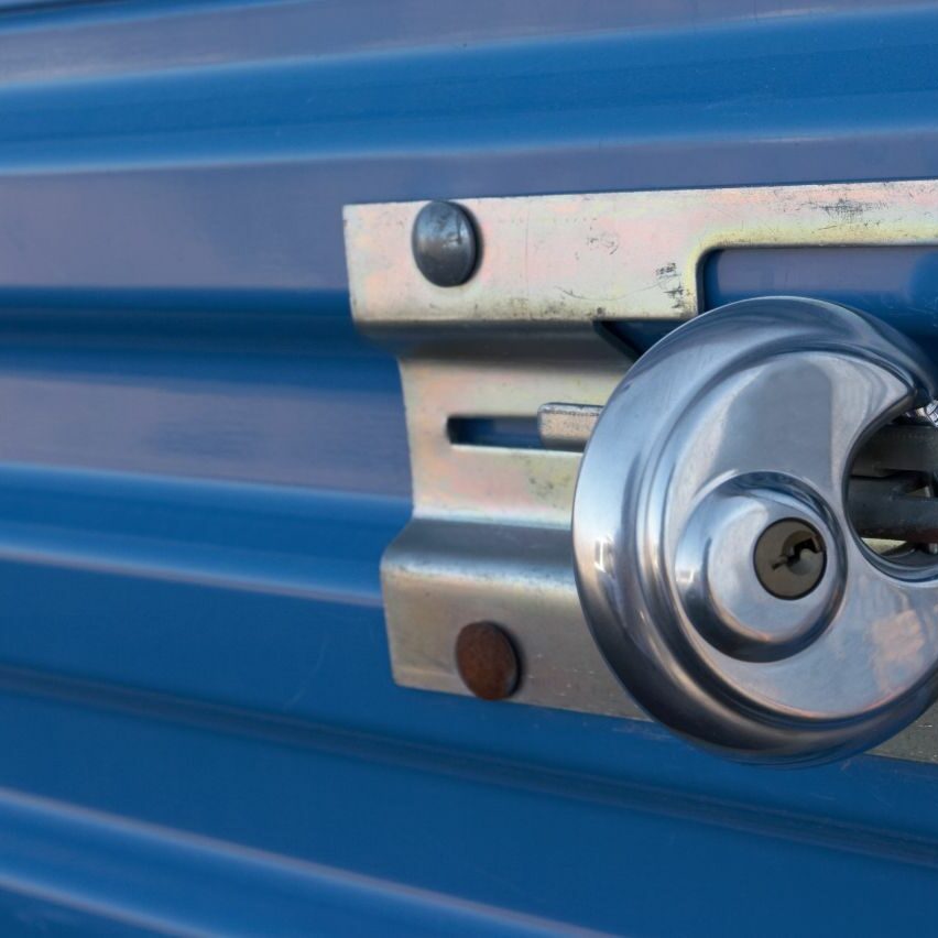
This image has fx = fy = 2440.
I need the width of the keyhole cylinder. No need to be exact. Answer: 12 millimeters
